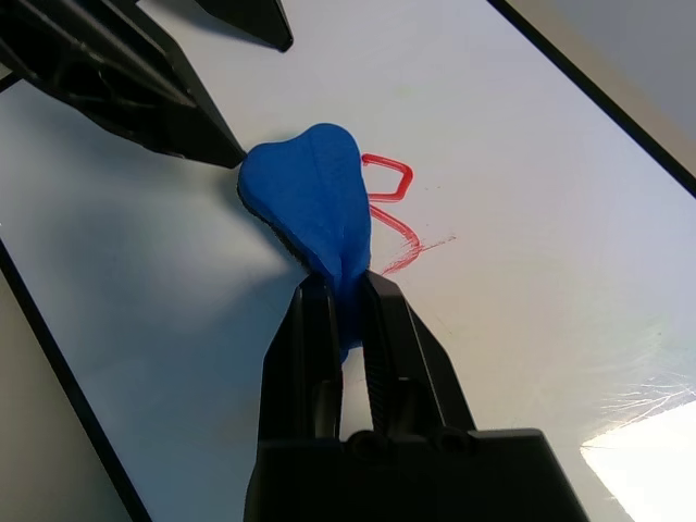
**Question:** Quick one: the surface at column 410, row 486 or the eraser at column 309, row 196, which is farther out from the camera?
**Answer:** The eraser at column 309, row 196 is deeper.

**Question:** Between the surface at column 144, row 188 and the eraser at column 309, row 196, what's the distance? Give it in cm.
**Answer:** It comes to 8.8 cm.

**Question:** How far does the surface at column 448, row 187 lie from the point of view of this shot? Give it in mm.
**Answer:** Maybe 183 mm.

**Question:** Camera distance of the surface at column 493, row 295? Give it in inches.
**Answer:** Its depth is about 6.8 in.

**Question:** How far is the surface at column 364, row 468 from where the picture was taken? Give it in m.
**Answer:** That's 0.066 m.

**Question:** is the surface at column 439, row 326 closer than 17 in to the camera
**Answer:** yes

